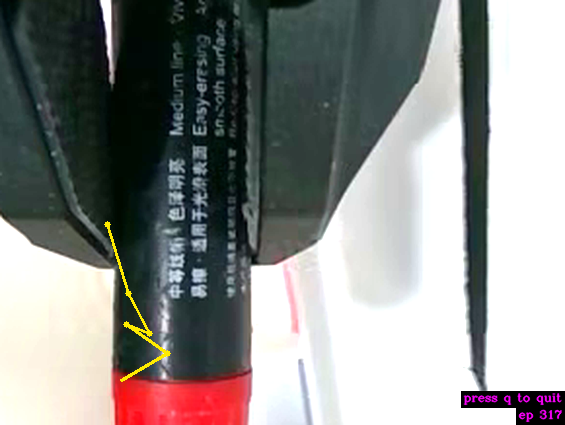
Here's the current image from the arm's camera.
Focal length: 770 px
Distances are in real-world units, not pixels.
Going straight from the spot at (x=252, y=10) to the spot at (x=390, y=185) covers 4.7 inches.
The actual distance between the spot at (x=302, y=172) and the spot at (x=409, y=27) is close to 0.6 inches.
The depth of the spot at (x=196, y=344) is 3.6 inches.
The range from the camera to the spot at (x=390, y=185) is 7.1 inches.
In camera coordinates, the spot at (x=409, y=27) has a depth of 2.5 inches.
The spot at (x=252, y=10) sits 2.5 inches from the camera.
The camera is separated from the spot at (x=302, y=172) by 2.9 inches.
